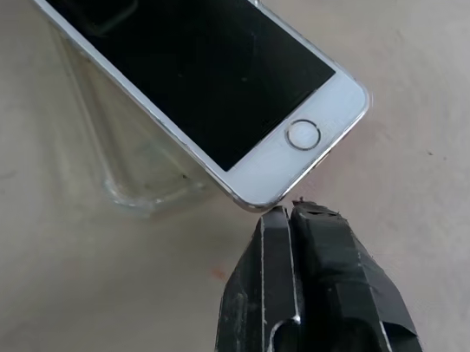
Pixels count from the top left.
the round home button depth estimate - 106 millimetres
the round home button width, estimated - 11 millimetres
